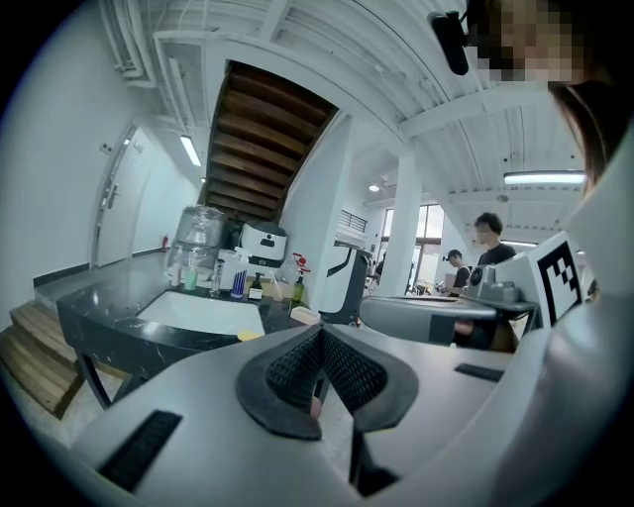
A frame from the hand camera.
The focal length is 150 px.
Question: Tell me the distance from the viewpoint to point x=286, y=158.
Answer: 188.9 centimeters

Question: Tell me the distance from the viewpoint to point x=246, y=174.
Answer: 203.2 centimeters

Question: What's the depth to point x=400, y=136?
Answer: 135.4 centimeters

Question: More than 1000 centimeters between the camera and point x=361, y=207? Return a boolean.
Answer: False

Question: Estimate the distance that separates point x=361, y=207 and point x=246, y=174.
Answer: 384.4 centimeters

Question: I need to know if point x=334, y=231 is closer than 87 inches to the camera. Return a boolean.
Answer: True

